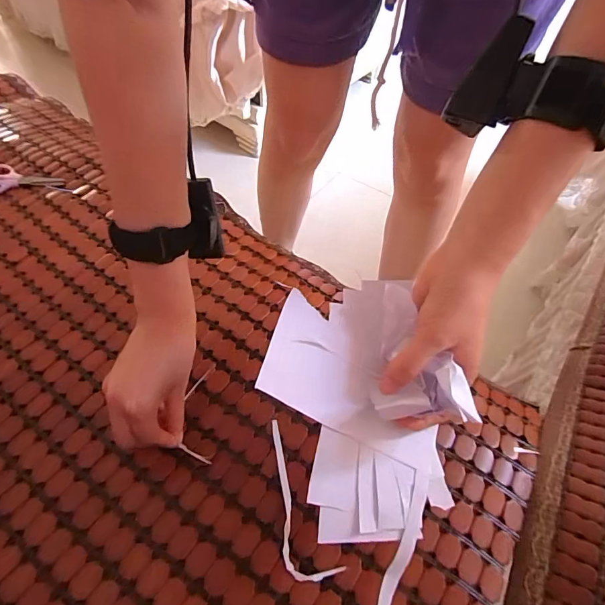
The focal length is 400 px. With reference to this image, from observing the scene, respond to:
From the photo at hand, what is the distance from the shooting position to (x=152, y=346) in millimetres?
319

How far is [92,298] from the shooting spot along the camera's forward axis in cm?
43.5

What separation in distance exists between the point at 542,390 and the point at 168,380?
511mm

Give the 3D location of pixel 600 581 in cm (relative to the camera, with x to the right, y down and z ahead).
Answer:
(21.5, 20.1, 30.2)

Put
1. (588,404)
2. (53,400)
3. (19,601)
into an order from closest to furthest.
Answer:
(19,601) < (53,400) < (588,404)

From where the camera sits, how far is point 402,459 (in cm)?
28.0

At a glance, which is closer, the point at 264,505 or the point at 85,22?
the point at 85,22

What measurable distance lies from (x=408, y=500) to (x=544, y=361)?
1.511 ft

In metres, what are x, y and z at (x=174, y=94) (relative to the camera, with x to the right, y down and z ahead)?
(-0.087, -0.141, 0.268)

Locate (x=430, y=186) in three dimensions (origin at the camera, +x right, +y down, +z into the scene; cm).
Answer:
(17.0, -15.5, 53.5)

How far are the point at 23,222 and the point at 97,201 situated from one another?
3.66 inches

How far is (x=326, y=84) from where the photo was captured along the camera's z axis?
0.507 meters

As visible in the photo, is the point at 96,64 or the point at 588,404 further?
the point at 588,404

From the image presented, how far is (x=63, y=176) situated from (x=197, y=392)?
37.9 cm

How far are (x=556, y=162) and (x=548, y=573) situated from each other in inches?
11.86

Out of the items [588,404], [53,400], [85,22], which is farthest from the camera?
[588,404]

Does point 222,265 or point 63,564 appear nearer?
point 63,564

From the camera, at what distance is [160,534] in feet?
1.037

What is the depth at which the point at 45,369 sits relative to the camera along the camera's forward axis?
0.391 m

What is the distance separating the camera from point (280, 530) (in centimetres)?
31.9

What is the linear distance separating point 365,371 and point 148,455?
205 mm

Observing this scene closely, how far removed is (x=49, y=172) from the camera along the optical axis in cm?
55.4

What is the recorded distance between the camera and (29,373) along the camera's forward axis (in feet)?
1.269
